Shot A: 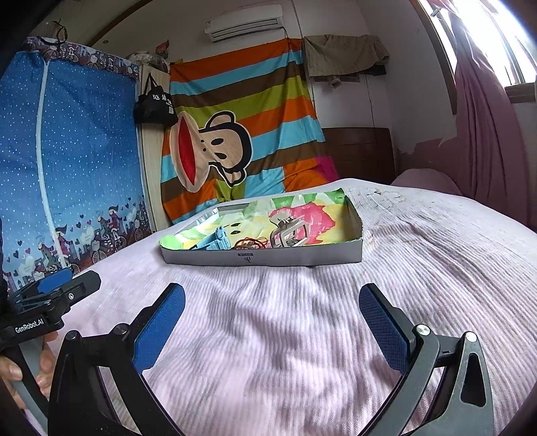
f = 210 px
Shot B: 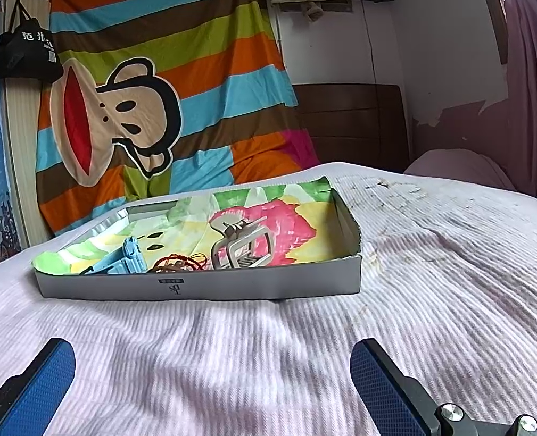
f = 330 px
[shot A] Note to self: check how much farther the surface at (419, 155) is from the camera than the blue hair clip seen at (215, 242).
Roughly 79.0cm farther from the camera.
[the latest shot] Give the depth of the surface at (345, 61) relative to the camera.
163.3cm.
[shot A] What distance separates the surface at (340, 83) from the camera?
Close to 134.4cm.
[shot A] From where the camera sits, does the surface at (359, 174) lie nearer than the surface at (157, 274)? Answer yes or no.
No
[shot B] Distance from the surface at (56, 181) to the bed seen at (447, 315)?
My estimate is 153.2cm.
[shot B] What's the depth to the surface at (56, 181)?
It's 126.1cm away.
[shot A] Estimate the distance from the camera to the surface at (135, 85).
Its depth is about 96.7cm.
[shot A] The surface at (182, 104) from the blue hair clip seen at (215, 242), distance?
The distance is about 162.1cm.
